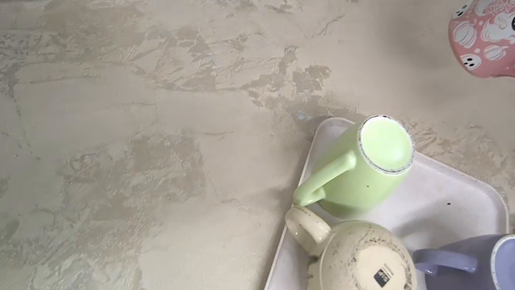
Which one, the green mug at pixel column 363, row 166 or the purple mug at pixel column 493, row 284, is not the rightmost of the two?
the green mug
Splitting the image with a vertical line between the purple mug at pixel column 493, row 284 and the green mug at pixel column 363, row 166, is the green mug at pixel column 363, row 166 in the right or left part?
left
